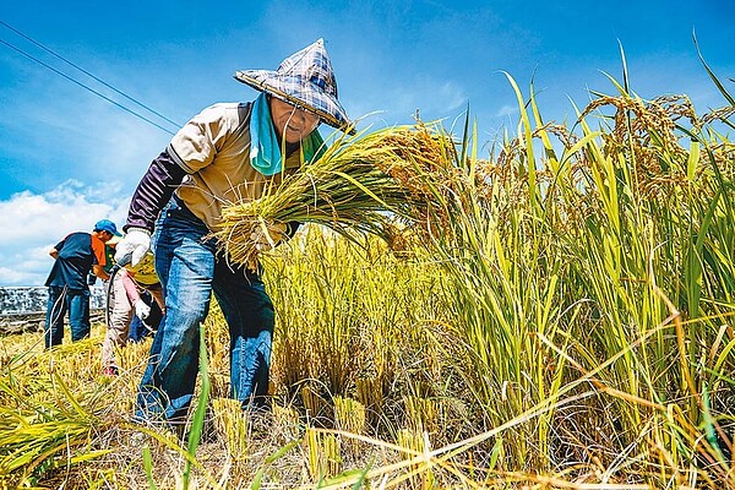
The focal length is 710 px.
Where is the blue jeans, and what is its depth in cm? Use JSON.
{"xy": [190, 310], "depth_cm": 248.0}
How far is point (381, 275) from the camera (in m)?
3.136
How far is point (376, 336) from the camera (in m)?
2.876
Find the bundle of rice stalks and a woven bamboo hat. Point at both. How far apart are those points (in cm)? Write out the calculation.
Bundle of rice stalks: pixel (352, 191), depth ≈ 222.3 cm
Woven bamboo hat: pixel (304, 85), depth ≈ 250.4 cm
Offset in the image plane ≈ 43.3 cm
Depth offset = 250.4 - 222.3 = 28.1 cm
Total distance = √(offset in the image plane² + depth offset²) = √(43.3² + 28.1²) = 51.6 cm
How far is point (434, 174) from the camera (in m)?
2.026
